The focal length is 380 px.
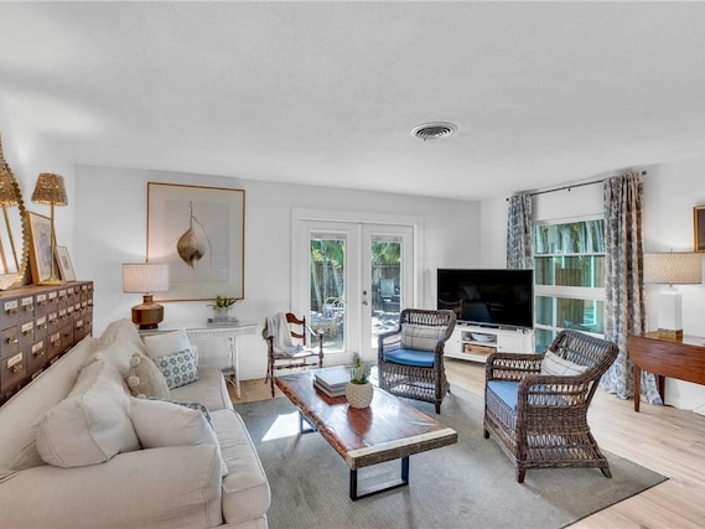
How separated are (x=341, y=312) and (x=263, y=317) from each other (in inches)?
41.3

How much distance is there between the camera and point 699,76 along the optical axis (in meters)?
2.03

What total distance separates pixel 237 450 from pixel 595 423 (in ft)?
10.0

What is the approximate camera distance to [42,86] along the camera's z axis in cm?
198

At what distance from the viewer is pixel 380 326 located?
5.18 m

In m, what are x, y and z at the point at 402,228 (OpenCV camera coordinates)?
(0.68, -0.50, 5.28)

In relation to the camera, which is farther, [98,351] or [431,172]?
[431,172]

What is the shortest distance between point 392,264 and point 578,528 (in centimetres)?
357

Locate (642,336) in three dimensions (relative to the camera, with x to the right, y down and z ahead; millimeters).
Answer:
(2572, 639, 3474)

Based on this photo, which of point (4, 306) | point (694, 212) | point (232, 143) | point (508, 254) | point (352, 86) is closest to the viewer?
point (4, 306)

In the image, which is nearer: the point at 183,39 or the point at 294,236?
the point at 183,39

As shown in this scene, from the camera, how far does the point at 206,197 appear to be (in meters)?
4.03

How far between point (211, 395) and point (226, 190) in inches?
94.5

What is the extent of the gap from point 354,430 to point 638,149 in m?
3.26

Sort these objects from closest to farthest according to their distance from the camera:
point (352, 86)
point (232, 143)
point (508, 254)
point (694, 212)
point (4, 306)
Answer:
point (4, 306)
point (352, 86)
point (232, 143)
point (694, 212)
point (508, 254)

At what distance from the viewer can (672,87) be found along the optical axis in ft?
7.05

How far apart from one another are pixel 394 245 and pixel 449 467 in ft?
10.4

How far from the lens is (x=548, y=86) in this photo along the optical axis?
210 cm

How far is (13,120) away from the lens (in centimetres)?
219

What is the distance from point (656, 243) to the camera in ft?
12.5

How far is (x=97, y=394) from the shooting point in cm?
137

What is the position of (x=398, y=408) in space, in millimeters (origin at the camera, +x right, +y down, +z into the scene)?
(290, 920, 2432)

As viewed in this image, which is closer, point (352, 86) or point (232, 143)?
point (352, 86)
